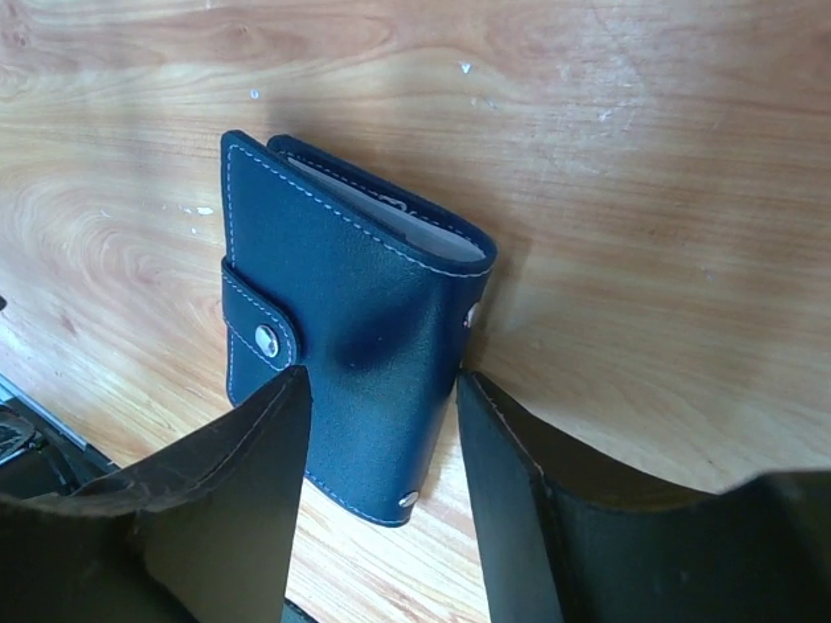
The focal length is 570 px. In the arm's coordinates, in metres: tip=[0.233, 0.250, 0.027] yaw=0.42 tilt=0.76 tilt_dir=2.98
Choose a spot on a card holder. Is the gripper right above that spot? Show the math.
Card holder: pixel (356, 265)
Going straight down, the gripper lands at: (368, 382)
Offset right in the picture ≈ 0.002 m
Offset up in the picture ≈ 0.035 m
Picture right, in the arm's axes = (cos(yaw), sin(yaw)) = (cos(0.42), sin(0.42)) = (0.913, 0.408)
Picture up, in the arm's axes = (-sin(yaw), cos(yaw)) = (-0.408, 0.913)
Move = offset right × picture right + offset up × picture up = 0.002 × (0.913, 0.408) + 0.035 × (-0.408, 0.913) = (-0.012, 0.033) m
Target = tip + move = (0.233, 0.250) + (-0.012, 0.033) = (0.221, 0.283) m
Distance to move = √((-0.012)² + 0.033²) = 0.035 m
Lined up (within 0.02 m)? 0.035 ≥ 0.02, so no
